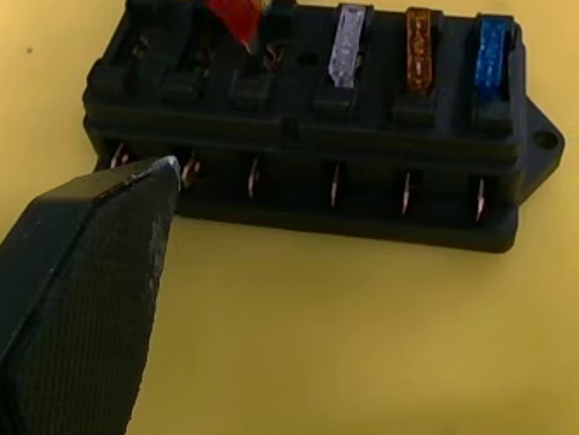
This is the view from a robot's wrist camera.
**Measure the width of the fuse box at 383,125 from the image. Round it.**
approximately 5 cm

